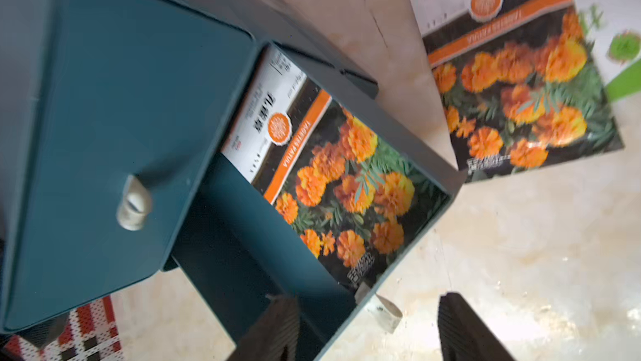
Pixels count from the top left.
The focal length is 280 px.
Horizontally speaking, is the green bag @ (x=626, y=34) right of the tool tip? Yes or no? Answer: yes
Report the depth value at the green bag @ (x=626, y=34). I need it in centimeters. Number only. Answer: 19.2
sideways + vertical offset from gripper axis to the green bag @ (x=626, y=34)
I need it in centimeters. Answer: right 18.0 and up 7.4
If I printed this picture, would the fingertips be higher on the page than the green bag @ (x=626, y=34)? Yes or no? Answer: no
